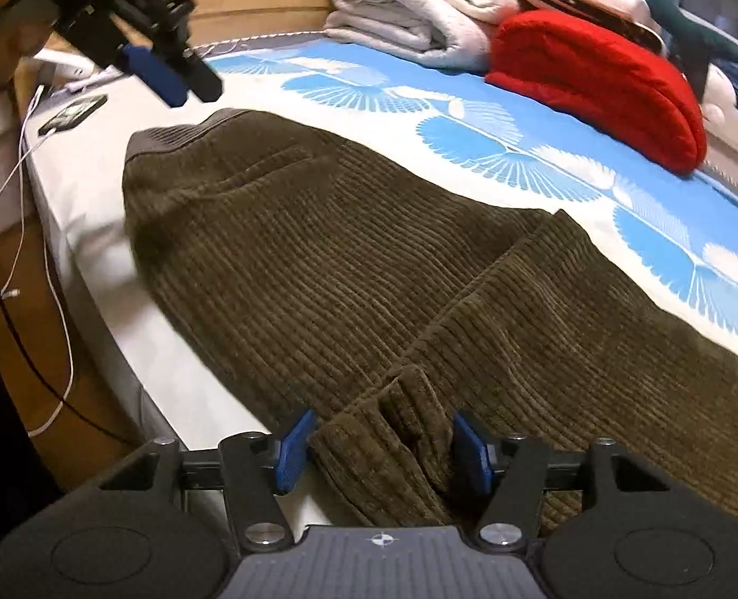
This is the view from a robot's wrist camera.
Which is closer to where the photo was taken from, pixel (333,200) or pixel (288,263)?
pixel (288,263)

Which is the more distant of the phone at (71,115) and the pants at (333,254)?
the phone

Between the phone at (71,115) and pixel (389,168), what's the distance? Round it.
59cm

